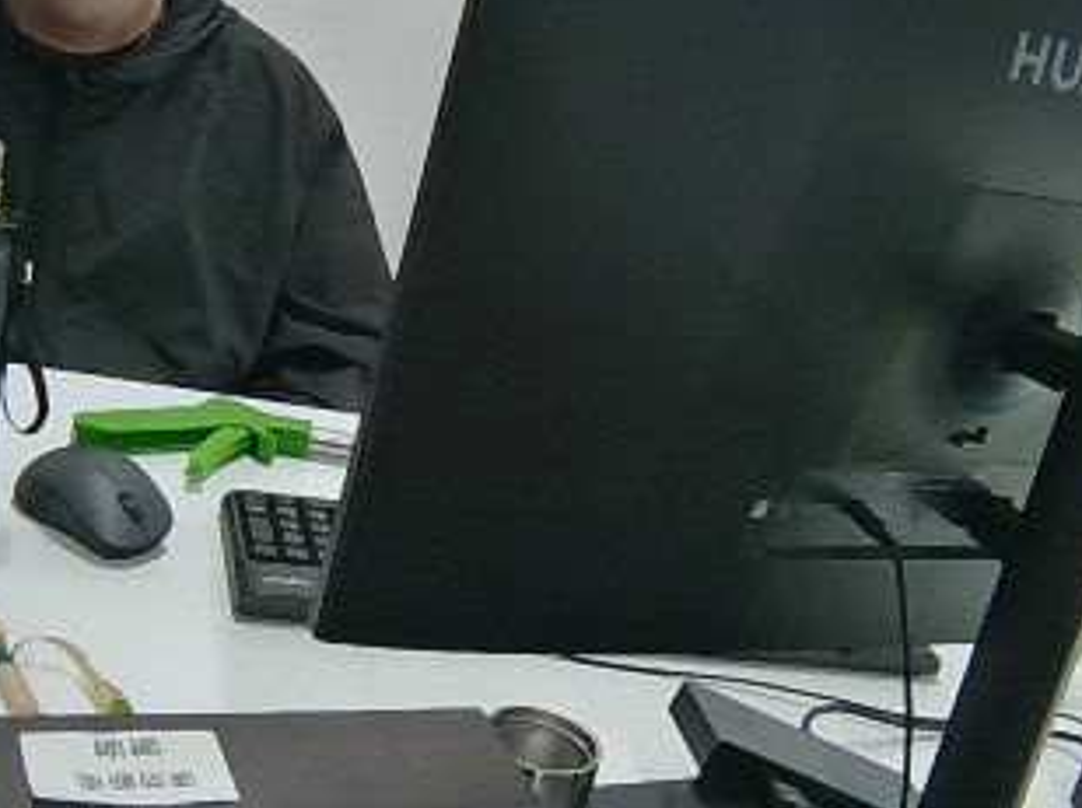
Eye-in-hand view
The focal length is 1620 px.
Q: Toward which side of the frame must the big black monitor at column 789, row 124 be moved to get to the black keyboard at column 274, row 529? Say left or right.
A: Left.
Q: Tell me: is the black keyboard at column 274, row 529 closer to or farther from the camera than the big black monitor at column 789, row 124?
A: Farther.
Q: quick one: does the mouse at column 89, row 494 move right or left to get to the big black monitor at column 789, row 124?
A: Right.
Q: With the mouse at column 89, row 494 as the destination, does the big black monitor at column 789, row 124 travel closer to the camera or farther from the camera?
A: Farther.
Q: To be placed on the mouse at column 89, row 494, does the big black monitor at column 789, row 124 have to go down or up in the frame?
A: Down.
